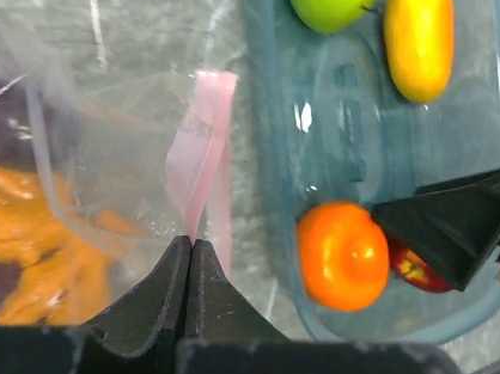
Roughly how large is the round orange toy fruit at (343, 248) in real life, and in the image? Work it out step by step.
Physical size ≈ 8.3 cm
Opposite edges: (339, 203), (349, 311)
Size in the image = √((349 − 339)² + (311 − 203)²) = 108 px
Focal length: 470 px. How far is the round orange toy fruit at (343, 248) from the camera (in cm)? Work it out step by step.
Depth = focal length × physical size ÷ size in the image = 470 × 8.3 ÷ 108 = 36.1 cm
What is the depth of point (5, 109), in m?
0.29
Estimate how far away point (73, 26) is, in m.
0.32
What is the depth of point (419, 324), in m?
0.47
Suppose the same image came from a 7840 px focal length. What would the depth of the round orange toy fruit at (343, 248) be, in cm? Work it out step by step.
Depth = focal length × physical size ÷ size in the image = 7840 × 8.3 ÷ 108 = 602.5 cm
